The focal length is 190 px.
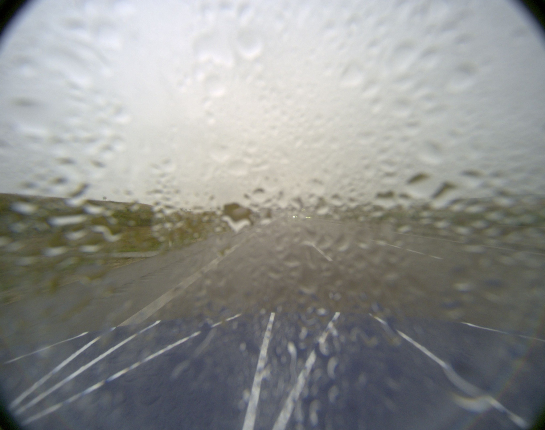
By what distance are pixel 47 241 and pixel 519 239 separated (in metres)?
27.8

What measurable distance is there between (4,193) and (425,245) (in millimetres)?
95012

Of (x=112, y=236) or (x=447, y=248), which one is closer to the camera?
(x=447, y=248)

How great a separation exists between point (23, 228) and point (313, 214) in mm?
58076

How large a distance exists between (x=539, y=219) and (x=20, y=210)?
3795cm

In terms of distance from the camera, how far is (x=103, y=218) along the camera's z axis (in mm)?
25442

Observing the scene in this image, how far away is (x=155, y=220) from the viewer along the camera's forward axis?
104 feet

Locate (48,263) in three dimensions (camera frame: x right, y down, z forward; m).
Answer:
(-8.55, 1.75, 7.27)

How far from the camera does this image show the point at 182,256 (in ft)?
26.7

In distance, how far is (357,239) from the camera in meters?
11.7

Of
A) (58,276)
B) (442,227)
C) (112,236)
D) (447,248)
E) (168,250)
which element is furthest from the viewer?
(112,236)

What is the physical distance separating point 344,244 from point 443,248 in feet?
13.5

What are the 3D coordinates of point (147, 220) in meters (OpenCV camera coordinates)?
(-19.94, 0.52, 30.17)

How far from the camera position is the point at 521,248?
7.85m

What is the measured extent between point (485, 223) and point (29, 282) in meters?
18.8

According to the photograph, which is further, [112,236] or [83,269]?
[112,236]

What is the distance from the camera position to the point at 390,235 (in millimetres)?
13885

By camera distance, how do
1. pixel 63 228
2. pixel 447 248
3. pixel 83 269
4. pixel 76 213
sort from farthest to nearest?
pixel 76 213 > pixel 63 228 > pixel 447 248 > pixel 83 269

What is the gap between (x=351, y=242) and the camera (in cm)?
1078

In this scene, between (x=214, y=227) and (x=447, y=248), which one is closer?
(x=447, y=248)

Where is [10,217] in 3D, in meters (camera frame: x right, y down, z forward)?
(-23.87, 0.05, 17.37)

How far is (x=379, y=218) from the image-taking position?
67.0ft

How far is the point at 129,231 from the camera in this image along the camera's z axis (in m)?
20.7
